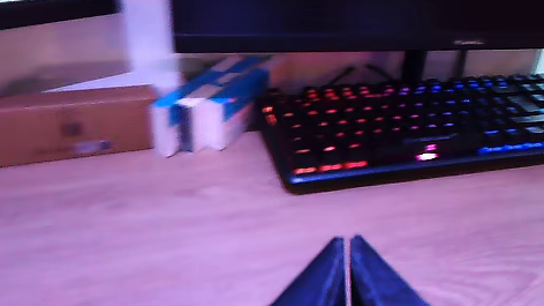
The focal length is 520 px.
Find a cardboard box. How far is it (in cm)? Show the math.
Location: (72, 124)
Endpoints: (61, 92), (69, 157)
Apparent size = √((69 - 61)² + (157 - 92)²) = 65 px
True size ≈ 5.8 cm
Depth = focal length × true size / apparent size = 520 × 5.8 / 65 = 46.4 cm
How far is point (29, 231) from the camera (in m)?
0.387
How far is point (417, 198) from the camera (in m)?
0.465
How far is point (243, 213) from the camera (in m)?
0.426
